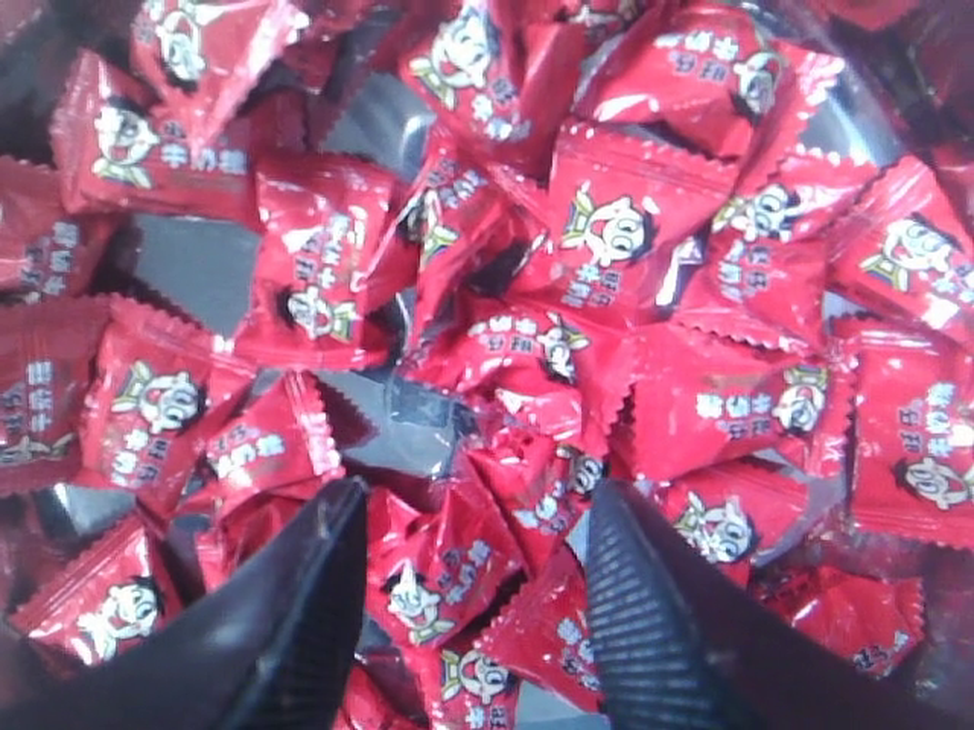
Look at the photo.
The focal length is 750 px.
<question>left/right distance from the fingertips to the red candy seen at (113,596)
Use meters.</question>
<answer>Left: 0.076 meters</answer>
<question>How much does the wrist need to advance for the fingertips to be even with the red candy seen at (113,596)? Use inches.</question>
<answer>1.1 inches</answer>
